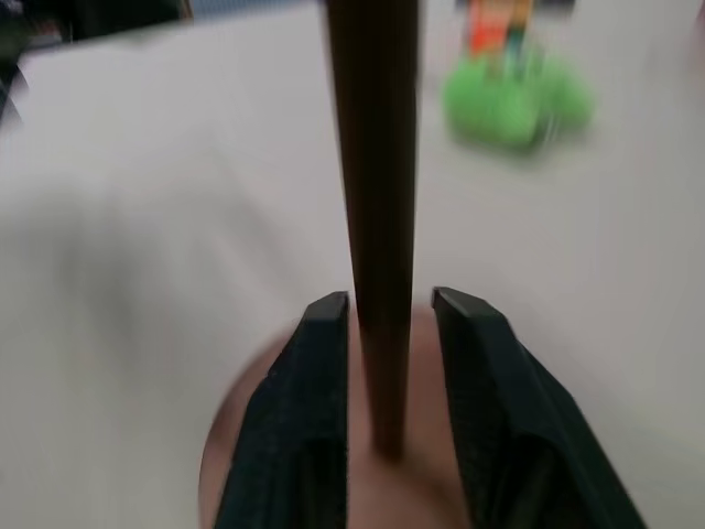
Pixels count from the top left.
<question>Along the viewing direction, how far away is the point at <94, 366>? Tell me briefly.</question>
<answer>Estimated at 206 mm.</answer>
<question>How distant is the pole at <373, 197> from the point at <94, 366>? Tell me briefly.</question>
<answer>Around 194 mm, point to point.</answer>
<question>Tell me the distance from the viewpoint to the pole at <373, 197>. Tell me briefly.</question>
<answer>Looks like 69 mm.</answer>
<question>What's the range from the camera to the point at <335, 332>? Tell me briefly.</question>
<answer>It's about 76 mm away.</answer>
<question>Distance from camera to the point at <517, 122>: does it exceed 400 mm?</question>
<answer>no</answer>
